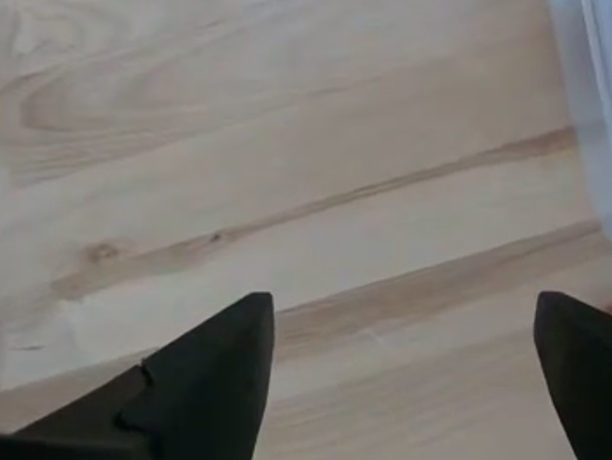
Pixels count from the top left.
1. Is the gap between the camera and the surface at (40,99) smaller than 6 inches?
no
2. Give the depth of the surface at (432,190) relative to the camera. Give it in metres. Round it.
That's 0.26 metres.
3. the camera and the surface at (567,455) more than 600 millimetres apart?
no
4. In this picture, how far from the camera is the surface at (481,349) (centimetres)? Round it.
Somewhere near 28 centimetres.
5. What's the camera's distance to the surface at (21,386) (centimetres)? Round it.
Depth: 30 centimetres.
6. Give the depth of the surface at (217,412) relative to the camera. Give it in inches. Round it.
The camera is 3 inches from the surface at (217,412).
